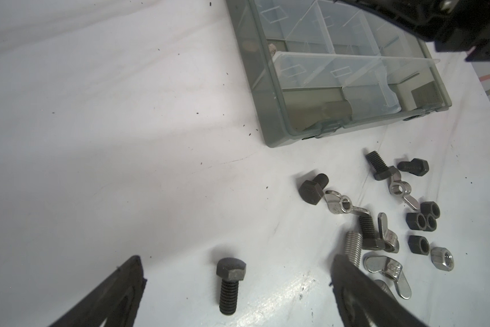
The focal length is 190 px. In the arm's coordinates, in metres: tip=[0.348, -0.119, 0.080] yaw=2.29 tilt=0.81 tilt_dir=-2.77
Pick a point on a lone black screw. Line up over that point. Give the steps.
Lone black screw: pixel (230, 283)
Going straight down, the gripper lands at: (205, 247)
Offset right in the picture ≈ 0.016 m
Offset up in the picture ≈ -0.022 m
Picture right, in the arm's axes = (cos(yaw), sin(yaw)) = (cos(2.29), sin(2.29)) = (-0.659, 0.752)
Picture up, in the arm's axes = (-sin(yaw), cos(yaw)) = (-0.752, -0.659)
Move = offset right × picture right + offset up × picture up = 0.016 × (-0.659, 0.752) + (-0.022) × (-0.752, -0.659) = (0.006, 0.027) m
New position = tip + move = (0.348, -0.119) + (0.006, 0.027) = (0.354, -0.092) m
Distance to move = √(0.006² + 0.027²) = 0.028 m
Already lined up (within 0.02 m)? 0.028 ≥ 0.02, so no
